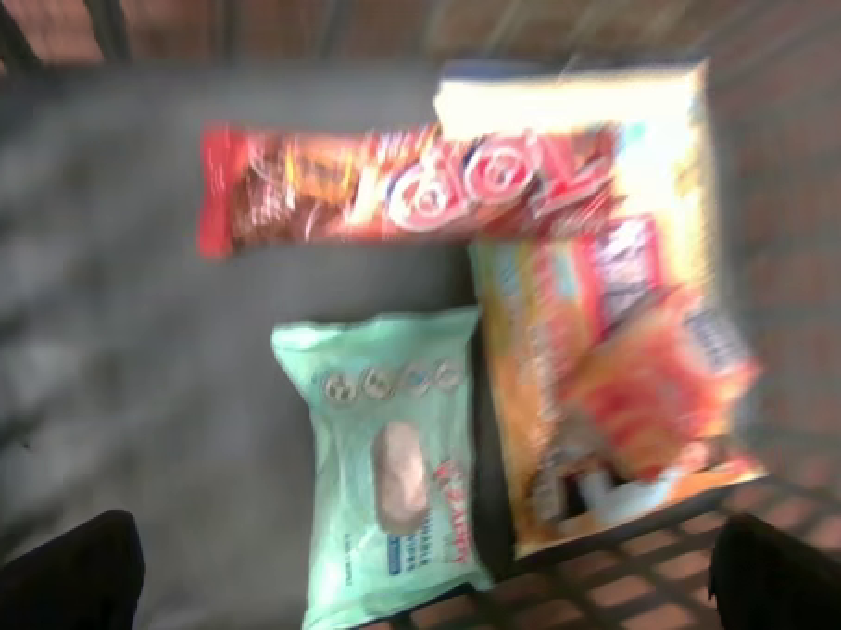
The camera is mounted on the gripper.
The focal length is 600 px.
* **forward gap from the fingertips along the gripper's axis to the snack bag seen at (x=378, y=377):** 13.4 centimetres
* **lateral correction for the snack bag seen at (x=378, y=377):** left
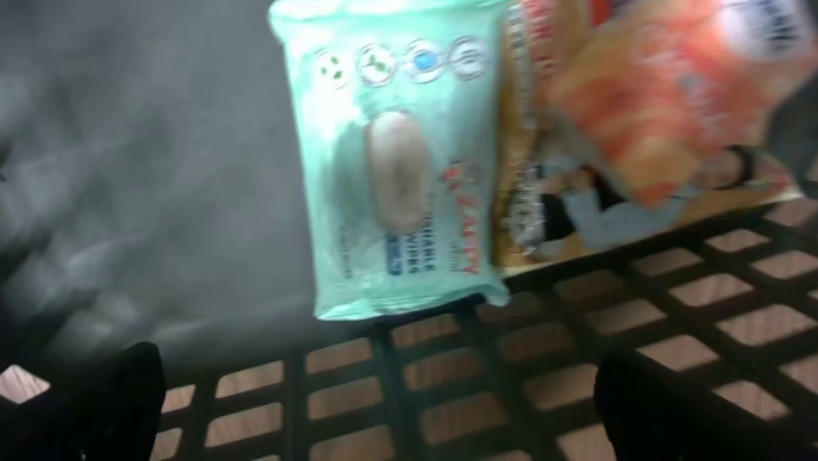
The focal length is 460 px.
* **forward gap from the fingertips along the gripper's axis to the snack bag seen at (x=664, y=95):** 6.9 centimetres
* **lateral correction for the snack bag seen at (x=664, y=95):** right
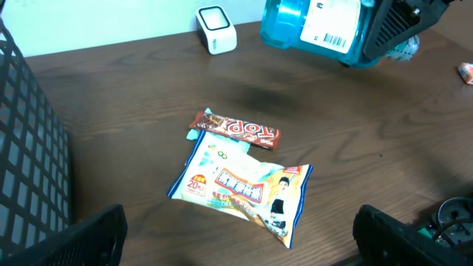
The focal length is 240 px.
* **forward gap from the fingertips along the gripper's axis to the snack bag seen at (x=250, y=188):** 24.8 centimetres
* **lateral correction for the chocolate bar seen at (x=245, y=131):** right
